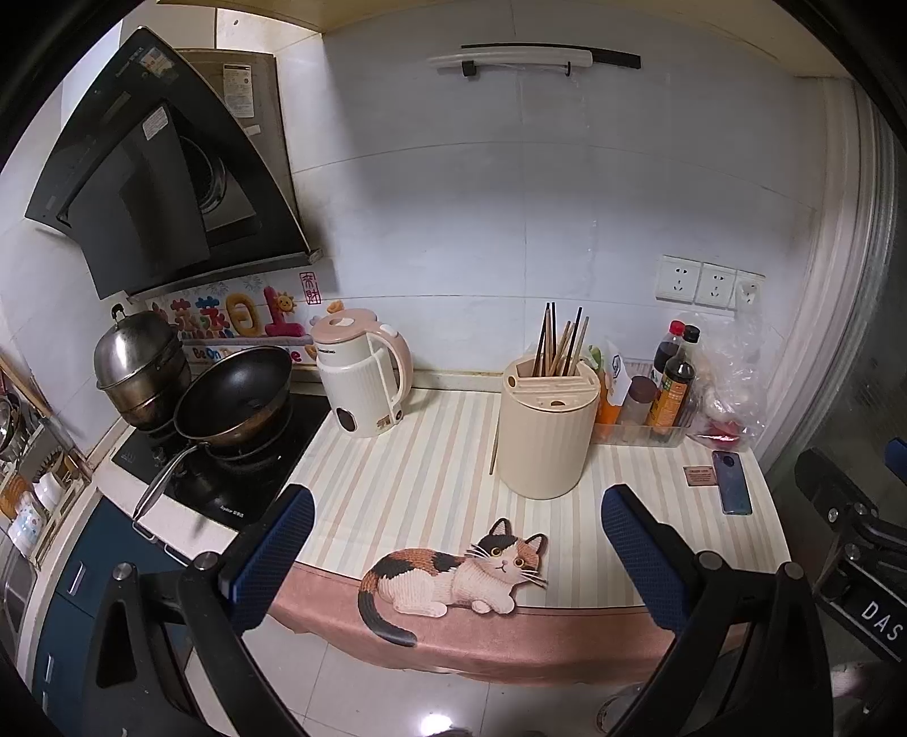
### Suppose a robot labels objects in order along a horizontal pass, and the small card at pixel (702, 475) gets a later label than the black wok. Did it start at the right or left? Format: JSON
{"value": "left"}

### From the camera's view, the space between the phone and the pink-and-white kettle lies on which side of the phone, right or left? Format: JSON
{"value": "left"}

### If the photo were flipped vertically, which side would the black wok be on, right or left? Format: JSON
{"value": "left"}

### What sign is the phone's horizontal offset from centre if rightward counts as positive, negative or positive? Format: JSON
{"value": "positive"}

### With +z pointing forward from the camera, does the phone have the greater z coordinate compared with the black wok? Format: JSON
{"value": "no"}

